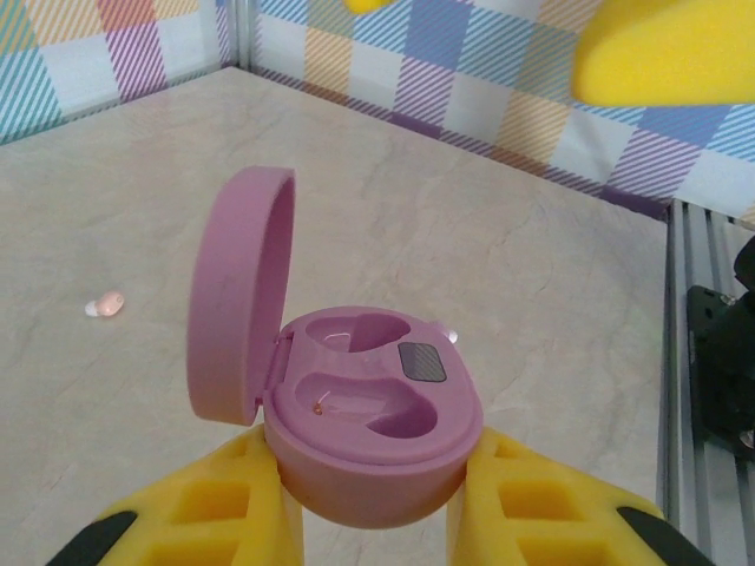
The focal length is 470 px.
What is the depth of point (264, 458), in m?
0.073
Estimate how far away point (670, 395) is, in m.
0.383
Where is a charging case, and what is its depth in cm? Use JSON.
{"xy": [366, 394], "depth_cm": 8.6}
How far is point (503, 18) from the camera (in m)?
0.621
